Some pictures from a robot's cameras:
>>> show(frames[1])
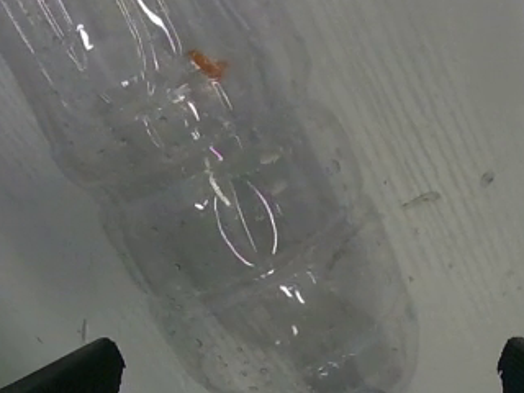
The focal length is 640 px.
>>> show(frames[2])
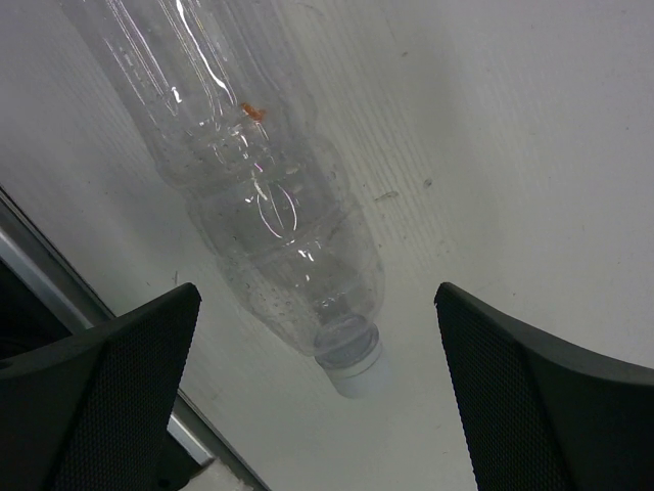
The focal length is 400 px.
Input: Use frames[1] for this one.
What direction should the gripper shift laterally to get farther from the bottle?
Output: right
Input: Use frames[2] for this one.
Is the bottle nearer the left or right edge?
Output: left
